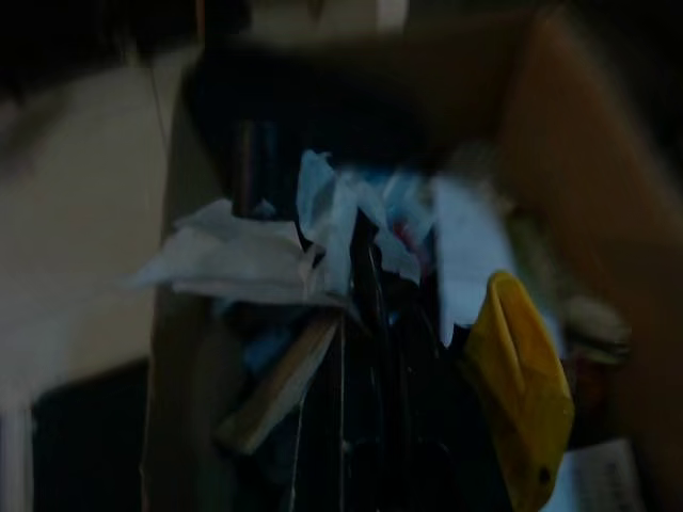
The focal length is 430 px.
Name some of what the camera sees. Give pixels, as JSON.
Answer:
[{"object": "crumpled white wrapper", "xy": [240, 255]}]

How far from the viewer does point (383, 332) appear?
9.0 cm

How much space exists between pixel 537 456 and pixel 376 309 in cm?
4.2

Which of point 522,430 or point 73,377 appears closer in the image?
point 522,430

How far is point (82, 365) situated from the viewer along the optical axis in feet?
2.77

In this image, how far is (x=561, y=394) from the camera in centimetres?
7.7

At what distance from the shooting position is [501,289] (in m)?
0.09

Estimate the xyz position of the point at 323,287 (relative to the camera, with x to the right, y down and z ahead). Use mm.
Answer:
(-4, 9, 103)

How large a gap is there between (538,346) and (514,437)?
0.02 metres

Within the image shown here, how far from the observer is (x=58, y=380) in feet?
2.73

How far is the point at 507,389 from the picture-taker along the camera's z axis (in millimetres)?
86

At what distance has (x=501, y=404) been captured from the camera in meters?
0.09

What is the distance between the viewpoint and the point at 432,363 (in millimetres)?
80

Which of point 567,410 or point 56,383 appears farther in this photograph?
point 56,383

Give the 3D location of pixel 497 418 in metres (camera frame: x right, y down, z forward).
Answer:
(0.033, 0.035, 0.091)

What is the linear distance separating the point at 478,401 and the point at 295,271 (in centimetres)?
5.1
